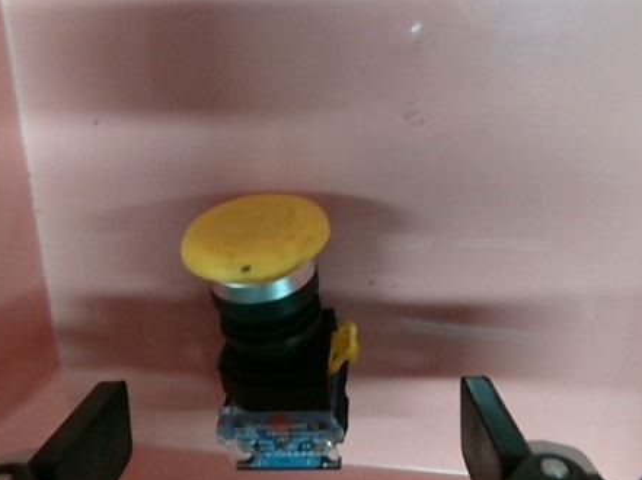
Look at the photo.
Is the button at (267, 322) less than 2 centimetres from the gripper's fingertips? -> no
